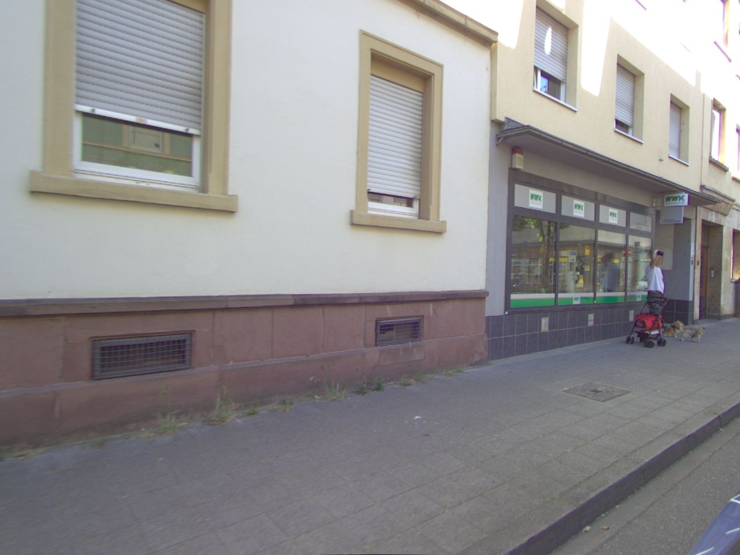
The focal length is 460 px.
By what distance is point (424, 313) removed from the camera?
5849mm

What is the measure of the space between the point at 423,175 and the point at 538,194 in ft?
8.54

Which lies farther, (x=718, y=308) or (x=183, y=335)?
(x=718, y=308)

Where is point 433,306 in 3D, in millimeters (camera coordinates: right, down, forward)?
(831, 370, 5946)

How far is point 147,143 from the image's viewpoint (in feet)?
14.5

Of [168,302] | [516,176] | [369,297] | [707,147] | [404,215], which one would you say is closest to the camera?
[168,302]

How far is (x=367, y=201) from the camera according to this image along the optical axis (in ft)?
18.3

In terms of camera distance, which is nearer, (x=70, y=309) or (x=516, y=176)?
(x=70, y=309)

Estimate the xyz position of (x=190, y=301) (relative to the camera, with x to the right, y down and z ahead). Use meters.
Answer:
(-1.54, 0.20, 3.99)

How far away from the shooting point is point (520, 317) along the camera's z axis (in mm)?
7263

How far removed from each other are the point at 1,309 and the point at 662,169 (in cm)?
1214

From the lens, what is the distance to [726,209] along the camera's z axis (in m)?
13.8

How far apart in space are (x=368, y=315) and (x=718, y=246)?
14.3 metres

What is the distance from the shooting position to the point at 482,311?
6578mm

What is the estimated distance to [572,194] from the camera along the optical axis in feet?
27.0

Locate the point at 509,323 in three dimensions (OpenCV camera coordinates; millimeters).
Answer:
(2184, 688, 7117)

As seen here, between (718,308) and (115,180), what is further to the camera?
(718,308)

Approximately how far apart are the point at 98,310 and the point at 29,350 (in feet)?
1.63

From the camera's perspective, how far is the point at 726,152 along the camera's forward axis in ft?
45.1

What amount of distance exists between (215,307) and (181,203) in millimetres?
933

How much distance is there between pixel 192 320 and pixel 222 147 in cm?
154

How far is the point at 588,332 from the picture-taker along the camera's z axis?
342 inches

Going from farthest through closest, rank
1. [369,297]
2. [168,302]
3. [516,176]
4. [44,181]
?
1. [516,176]
2. [369,297]
3. [168,302]
4. [44,181]
